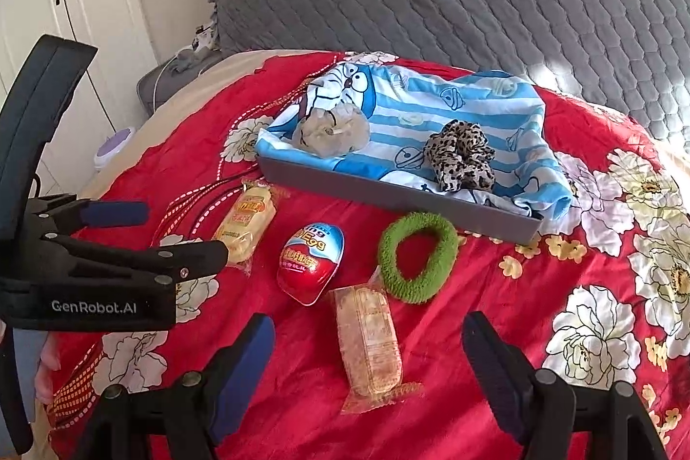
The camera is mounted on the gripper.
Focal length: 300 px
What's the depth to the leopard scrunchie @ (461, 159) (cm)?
Approx. 26.2 centimeters.
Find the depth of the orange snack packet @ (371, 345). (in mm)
Approx. 189 millimeters.
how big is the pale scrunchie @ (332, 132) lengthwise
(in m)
Approx. 0.082 meters.
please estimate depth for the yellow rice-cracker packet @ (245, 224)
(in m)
Approx. 0.262 meters.
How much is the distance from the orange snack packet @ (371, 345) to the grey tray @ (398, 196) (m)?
Approx. 0.136 meters.
